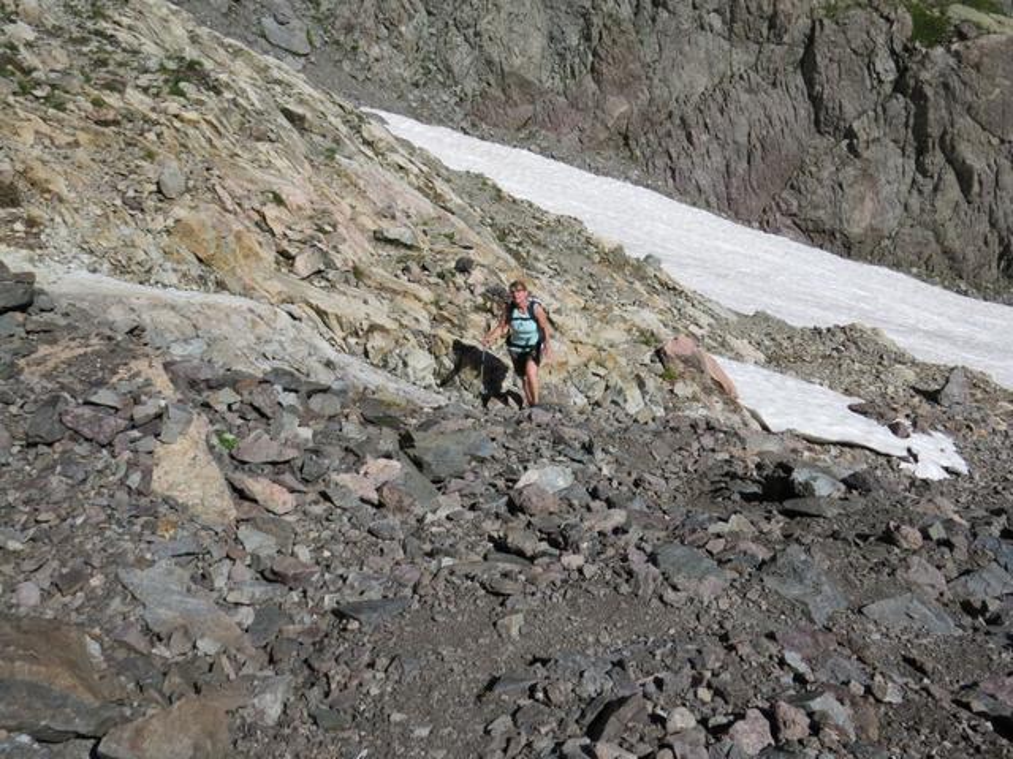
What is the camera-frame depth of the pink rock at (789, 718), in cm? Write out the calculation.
Opposite edges: (782, 700), (782, 741)
Actual span across the view: about 28.6 cm
Span in pixels = 741 - 700 = 41 px
Focal length: about 780 px
Depth = focal length * actual span / span in pixels = 780 * 28.6 / 41 = 544.1 cm
